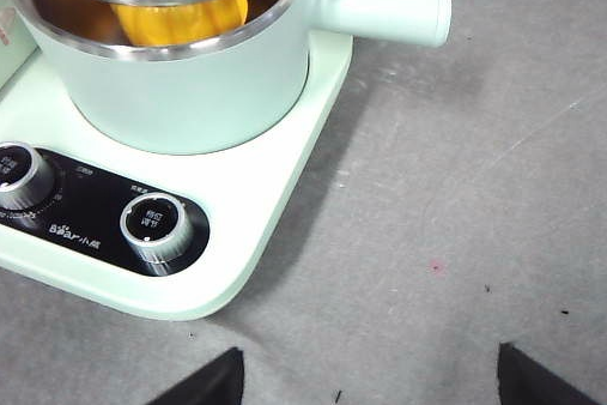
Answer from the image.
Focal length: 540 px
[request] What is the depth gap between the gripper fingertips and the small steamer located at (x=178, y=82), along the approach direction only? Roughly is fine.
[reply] 178 mm
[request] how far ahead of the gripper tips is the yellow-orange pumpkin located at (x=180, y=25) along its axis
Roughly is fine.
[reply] 239 mm
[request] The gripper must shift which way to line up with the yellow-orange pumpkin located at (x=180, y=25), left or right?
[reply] left
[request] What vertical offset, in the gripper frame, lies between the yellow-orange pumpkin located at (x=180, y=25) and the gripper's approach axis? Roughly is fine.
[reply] up by 71 mm
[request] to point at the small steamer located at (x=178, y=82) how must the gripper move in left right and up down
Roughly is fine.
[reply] left by 96 mm, then up by 45 mm
